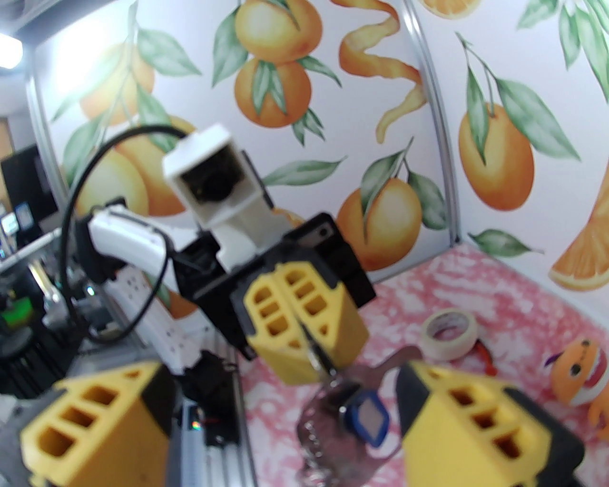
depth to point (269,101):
0.700 metres
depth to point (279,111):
0.712 metres
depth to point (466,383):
0.068 metres
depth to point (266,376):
0.614 metres
